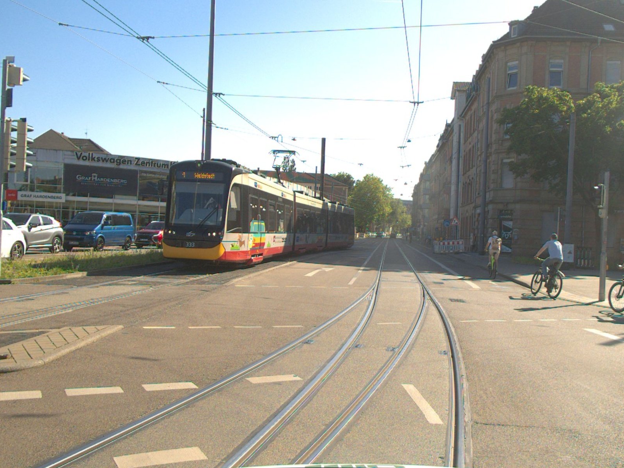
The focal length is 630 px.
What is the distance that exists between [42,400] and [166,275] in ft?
47.0

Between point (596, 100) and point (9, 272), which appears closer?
point (9, 272)

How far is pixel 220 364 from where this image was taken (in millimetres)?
7479

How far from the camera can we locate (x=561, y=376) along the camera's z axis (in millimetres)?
7455

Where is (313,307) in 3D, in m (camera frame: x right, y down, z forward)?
(0.03, 1.48, 13.35)

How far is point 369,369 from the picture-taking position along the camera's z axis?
24.8 ft

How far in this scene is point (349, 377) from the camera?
7.10 metres

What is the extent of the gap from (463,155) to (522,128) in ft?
106

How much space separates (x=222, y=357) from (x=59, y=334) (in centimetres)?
254

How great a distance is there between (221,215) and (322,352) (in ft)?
40.7

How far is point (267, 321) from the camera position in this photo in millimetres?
11099

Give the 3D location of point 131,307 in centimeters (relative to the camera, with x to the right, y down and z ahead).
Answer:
(-341, 132, 1194)

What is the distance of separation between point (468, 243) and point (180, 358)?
2261 inches

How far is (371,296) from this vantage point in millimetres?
16066

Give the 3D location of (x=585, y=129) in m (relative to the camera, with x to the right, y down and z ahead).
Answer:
(15.22, -5.55, 34.77)

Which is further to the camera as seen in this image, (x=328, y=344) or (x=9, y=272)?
(x=9, y=272)

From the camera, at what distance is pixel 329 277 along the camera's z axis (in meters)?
22.1

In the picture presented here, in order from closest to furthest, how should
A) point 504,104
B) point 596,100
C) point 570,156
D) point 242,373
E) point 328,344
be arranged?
point 242,373
point 328,344
point 570,156
point 596,100
point 504,104

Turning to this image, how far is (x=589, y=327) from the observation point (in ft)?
39.4

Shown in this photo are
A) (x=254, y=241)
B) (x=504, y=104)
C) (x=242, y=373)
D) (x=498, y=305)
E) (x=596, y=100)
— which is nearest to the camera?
(x=242, y=373)

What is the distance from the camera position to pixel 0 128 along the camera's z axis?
14.1 meters

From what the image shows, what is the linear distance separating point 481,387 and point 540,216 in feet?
137

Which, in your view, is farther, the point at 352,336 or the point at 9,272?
the point at 9,272
